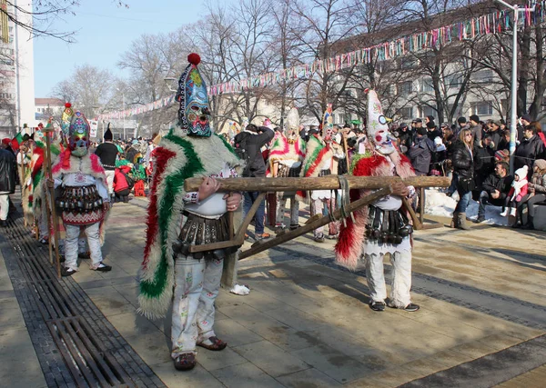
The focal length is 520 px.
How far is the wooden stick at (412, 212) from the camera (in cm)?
506.6
